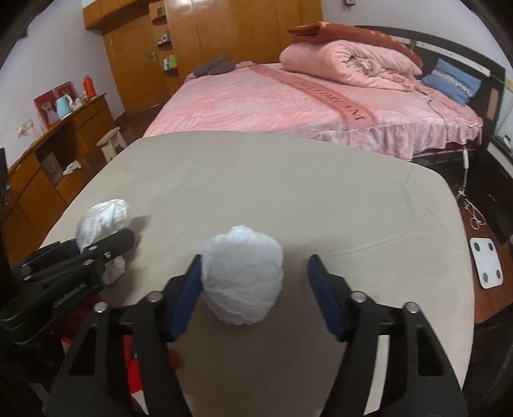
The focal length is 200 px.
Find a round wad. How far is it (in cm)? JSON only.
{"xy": [244, 276], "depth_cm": 9.5}
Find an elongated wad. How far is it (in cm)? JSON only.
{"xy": [103, 221], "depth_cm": 12.0}
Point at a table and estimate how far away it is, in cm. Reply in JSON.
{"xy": [321, 192], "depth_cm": 17.3}
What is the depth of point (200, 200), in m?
0.187
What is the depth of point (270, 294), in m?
0.098
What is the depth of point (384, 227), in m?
0.139
